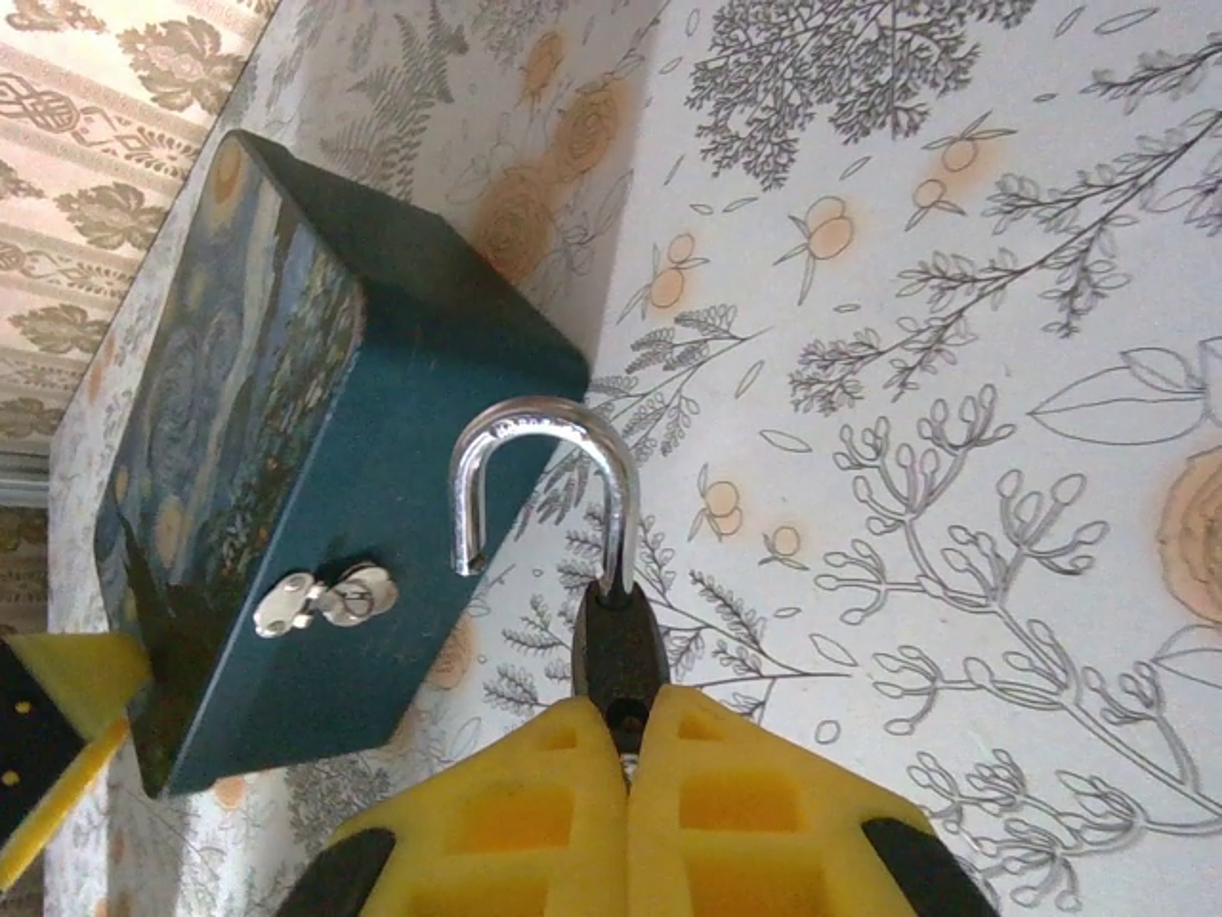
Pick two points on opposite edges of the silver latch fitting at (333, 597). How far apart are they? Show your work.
Real span ≈ 3.7 cm
Edge pixels: (256, 609), (396, 589)
Apparent span = √((396 - 256)² + (609 - 589)²) = 141 px
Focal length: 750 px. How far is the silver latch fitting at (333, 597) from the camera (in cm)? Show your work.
Depth = focal length · real span / apparent span = 750 · 3.7 / 141 = 19.7 cm
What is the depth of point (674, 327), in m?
0.199
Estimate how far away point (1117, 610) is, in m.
0.126
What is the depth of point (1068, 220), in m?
0.137
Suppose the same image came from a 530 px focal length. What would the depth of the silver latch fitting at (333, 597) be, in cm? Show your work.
Depth = focal length · real span / apparent span = 530 · 3.7 / 141 = 13.9 cm
